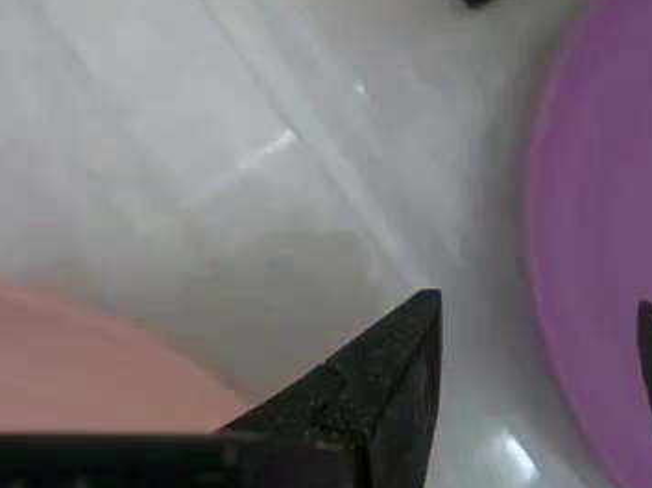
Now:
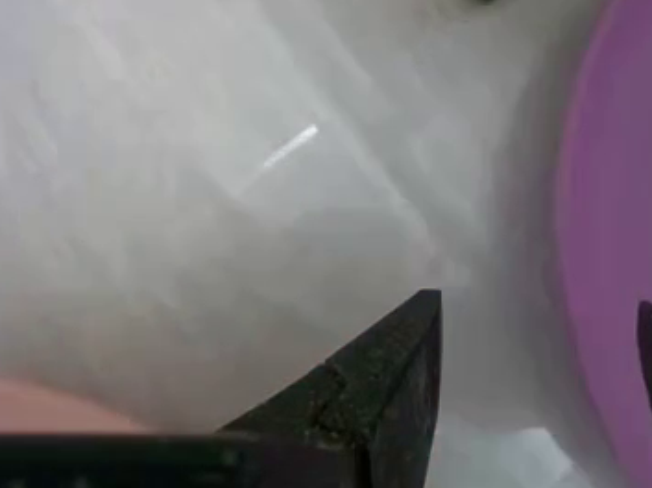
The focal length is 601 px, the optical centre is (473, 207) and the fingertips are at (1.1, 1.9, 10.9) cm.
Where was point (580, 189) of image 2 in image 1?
[544, 192]
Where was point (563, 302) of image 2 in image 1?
[534, 301]
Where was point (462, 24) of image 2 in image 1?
[450, 30]
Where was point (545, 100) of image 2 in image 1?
[520, 104]
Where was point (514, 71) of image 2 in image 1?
[494, 76]
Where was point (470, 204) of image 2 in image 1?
[440, 206]
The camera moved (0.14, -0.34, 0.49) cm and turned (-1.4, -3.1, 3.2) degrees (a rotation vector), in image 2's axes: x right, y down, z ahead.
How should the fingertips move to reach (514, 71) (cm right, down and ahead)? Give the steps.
Same point in image 1: (494, 76)
Lens distortion: small, but there's too little parallax to triangulate reliably
Estimated depth ≈ 14.7 cm
Right of the camera = (x - centre x) · depth / focal length = (514 - 473) · 14.7 / 601 = 1.0 cm
Down from the camera = (y - centre y) · depth / focal length = (71 - 207) · 14.7 / 601 = -3.3 cm
Offset = (right, down, depth) - fingertips = (1.0, -3.3, 14.7) - (1.1, 1.9, 10.9) = (-0.1, -5.2, 3.8) cm
Between the fingers? no
